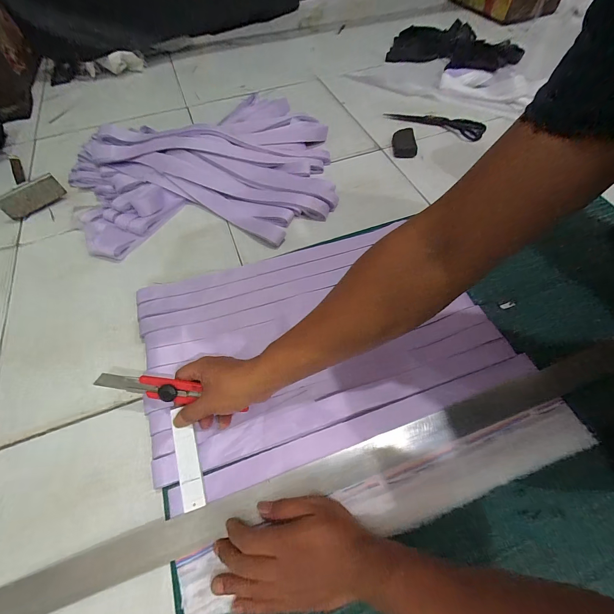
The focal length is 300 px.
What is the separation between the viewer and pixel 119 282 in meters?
0.53

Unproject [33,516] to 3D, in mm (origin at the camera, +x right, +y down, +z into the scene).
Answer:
(-323, 248, 357)

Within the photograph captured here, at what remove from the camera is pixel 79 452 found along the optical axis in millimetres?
392

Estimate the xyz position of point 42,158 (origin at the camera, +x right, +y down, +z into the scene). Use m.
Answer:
(-0.616, -0.345, 0.705)

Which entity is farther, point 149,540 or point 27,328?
point 27,328

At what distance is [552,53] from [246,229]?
1.50 metres

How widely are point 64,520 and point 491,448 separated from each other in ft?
1.69

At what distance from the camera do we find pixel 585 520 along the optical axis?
0.34m

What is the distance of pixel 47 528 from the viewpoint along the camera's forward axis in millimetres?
350

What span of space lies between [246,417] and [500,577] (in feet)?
0.95

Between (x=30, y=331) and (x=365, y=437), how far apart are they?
528 mm

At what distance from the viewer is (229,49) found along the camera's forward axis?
1.03 metres

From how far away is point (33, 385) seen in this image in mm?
430

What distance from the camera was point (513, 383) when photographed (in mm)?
407

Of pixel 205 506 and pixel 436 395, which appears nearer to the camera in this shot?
pixel 205 506

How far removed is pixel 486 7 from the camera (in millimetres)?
1052

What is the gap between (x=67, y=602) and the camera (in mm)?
315

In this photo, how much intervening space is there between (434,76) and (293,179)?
597 mm

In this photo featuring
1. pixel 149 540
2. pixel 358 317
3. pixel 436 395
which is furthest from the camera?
pixel 436 395

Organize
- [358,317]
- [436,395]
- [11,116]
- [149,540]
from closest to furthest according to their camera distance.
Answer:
1. [358,317]
2. [149,540]
3. [436,395]
4. [11,116]

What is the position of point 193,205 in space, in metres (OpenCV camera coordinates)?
(-0.232, -0.207, 0.617)

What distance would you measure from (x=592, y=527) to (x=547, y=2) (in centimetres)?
161.3
